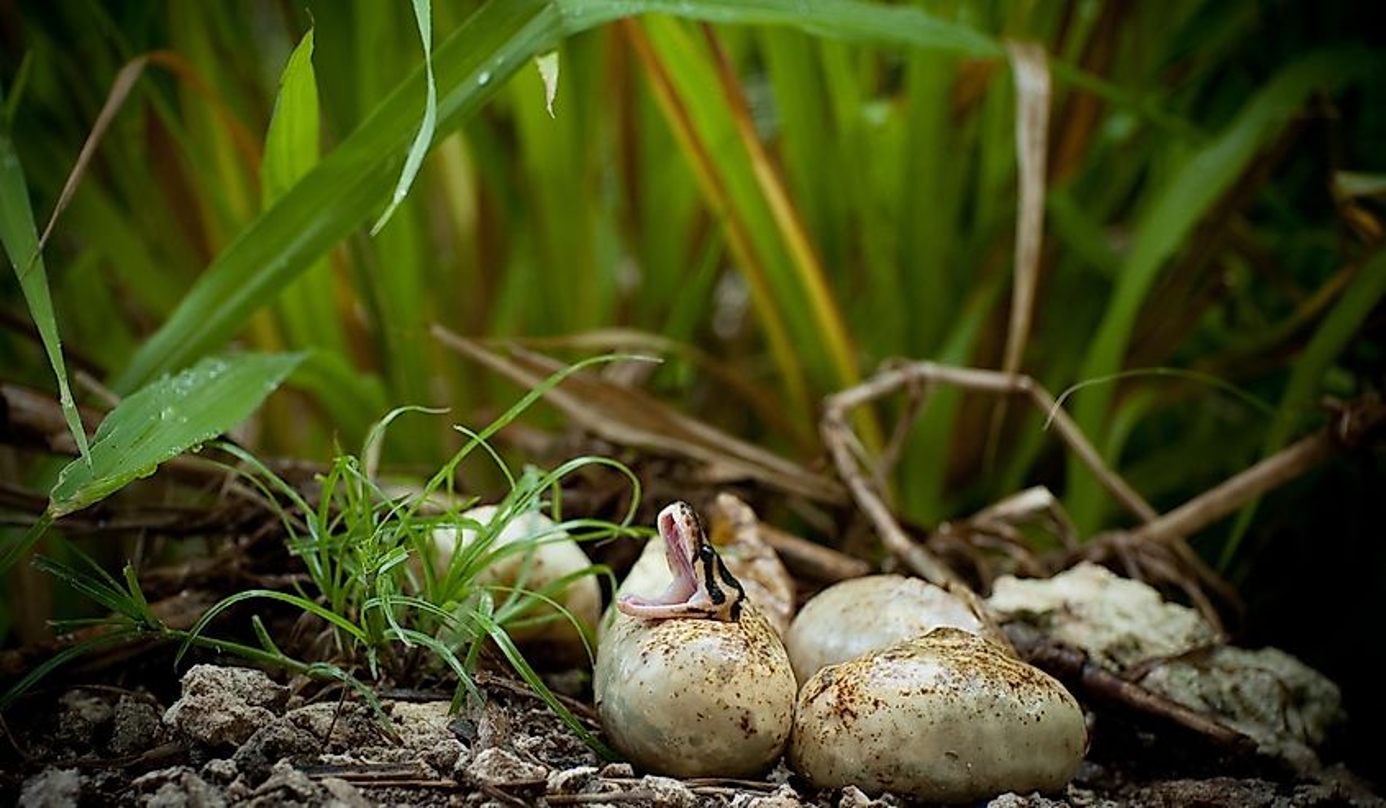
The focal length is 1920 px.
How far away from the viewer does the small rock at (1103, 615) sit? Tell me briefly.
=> Measured from the camera, the small rock at (1103, 615) is 38.9 centimetres away.
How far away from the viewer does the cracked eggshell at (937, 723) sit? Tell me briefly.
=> Measured from the camera, the cracked eggshell at (937, 723) is 31.6 centimetres away.
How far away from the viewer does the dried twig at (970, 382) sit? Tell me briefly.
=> Measured from the camera, the dried twig at (970, 382) is 44.2 centimetres away.
